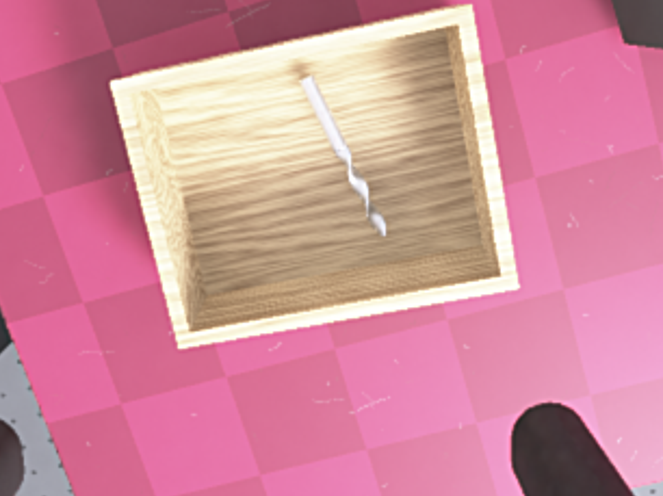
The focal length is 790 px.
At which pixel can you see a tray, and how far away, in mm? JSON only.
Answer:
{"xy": [291, 200], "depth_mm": 313}

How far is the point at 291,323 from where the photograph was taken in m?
0.287

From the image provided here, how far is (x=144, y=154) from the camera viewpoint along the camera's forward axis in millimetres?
269

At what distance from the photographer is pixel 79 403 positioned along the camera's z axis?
1.128ft

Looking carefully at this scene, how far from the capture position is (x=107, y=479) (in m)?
0.354

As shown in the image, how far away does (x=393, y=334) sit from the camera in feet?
1.089
